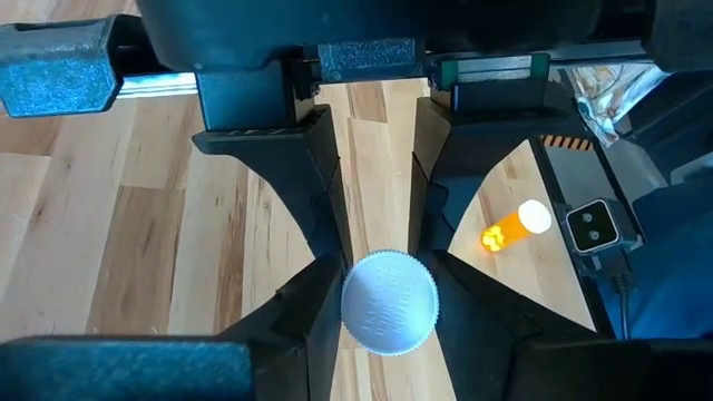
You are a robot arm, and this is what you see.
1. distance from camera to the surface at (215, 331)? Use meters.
0.237 m.
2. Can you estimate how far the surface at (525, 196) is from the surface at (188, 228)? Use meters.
0.329 m.
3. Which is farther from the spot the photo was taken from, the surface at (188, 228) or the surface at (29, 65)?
The surface at (188, 228).
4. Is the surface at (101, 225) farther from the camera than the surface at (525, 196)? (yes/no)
No.
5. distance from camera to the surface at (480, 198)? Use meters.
0.366 m.
